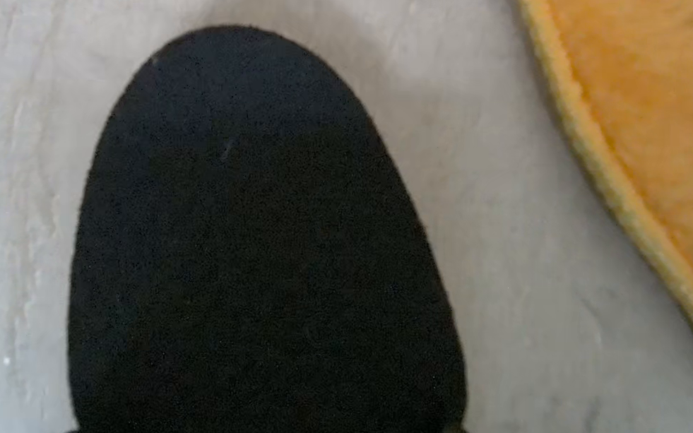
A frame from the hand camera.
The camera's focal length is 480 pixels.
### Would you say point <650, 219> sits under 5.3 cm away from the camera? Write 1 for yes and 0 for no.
0

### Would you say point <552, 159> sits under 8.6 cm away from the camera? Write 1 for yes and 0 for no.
0

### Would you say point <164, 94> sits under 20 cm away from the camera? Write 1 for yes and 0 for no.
1

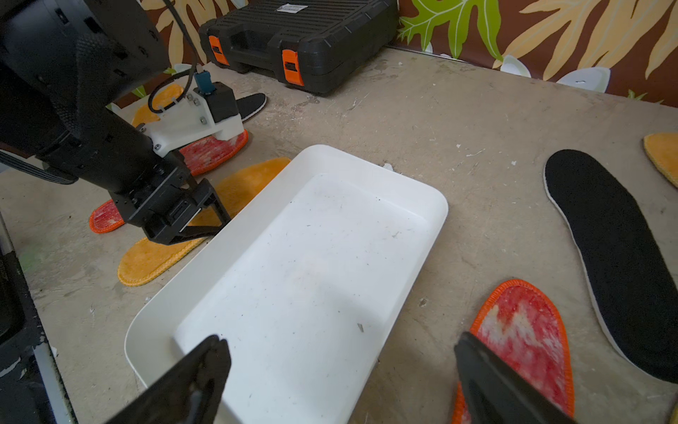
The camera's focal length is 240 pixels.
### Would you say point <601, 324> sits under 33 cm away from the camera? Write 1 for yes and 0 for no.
1

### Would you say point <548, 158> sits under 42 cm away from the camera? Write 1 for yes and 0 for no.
1

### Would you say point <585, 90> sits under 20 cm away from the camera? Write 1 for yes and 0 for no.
0

